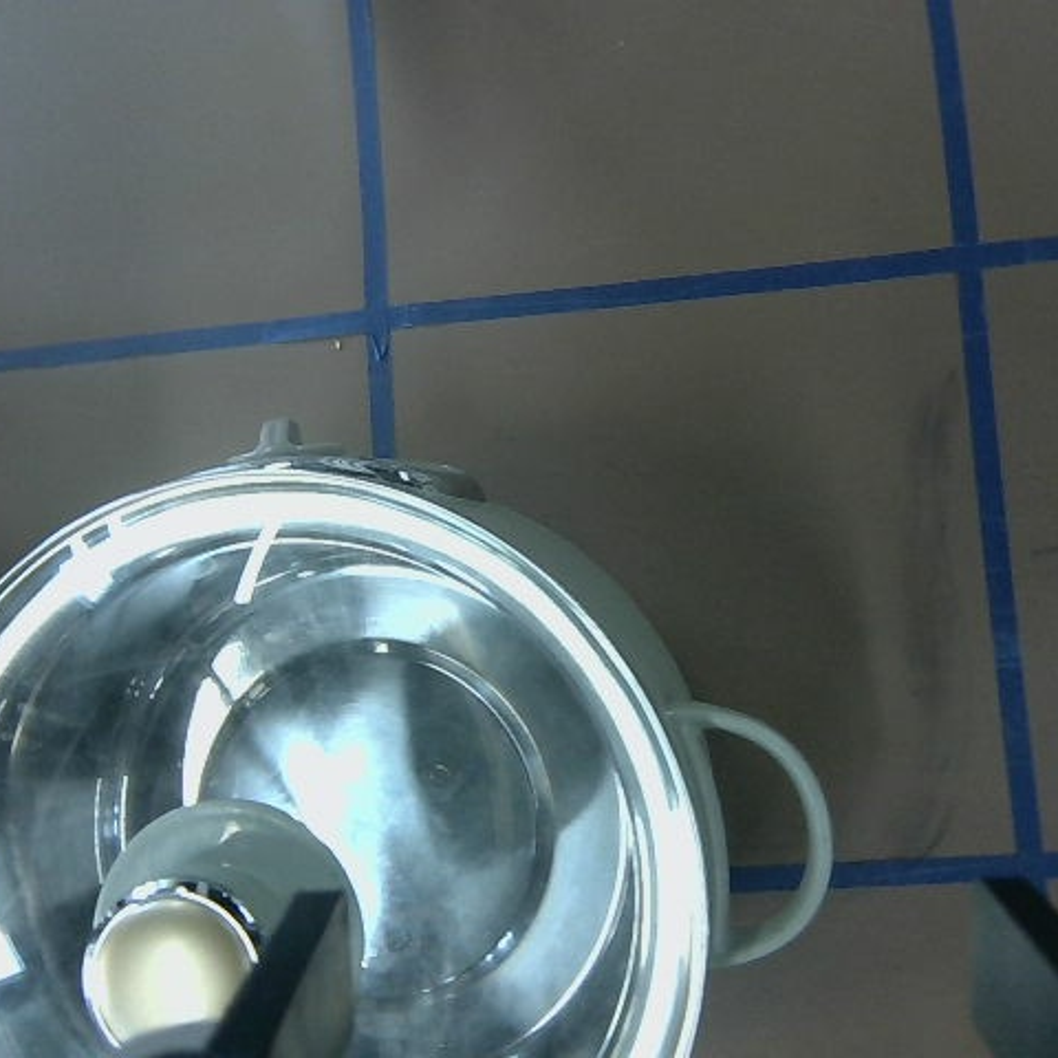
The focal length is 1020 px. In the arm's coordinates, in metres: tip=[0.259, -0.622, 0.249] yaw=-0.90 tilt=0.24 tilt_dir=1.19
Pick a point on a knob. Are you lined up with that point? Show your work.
Knob: at (170, 964)
Spot straight below the gripper: (676, 796)
Gap right in the image ≈ -0.109 m
Gap up in the image ≈ -0.026 m
Image right, in the arm's axes = (cos(yaw), sin(yaw)) = (cos(-0.90), sin(-0.90)) = (0.622, -0.783)
Image up, in the arm's axes = (-sin(yaw), cos(yaw)) = (0.783, 0.622)
Move = gap right × image right + gap up × image up = -0.109 × (0.622, -0.783) + (-0.026) × (0.783, 0.622) = (-0.088, 0.069) m
Target = tip + move = (0.259, -0.622) + (-0.088, 0.069) = (0.171, -0.553) m
Length of the move = √((-0.088)² + 0.069²) = 0.112 m
Lined up (within 0.02 m)? 0.112 ≥ 0.02, so no
